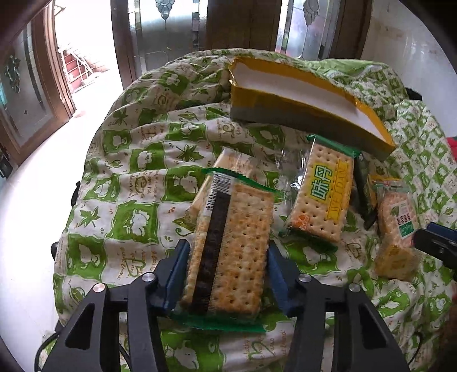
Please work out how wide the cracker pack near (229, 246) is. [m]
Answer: I'd estimate 0.047 metres.
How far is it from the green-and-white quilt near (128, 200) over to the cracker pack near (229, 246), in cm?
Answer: Roughly 10.0 centimetres.
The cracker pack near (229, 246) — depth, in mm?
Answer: Roughly 103 millimetres.
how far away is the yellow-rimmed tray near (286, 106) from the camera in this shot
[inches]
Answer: About 6.7 inches.
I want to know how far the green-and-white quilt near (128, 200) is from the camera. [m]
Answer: Looks like 0.140 metres.
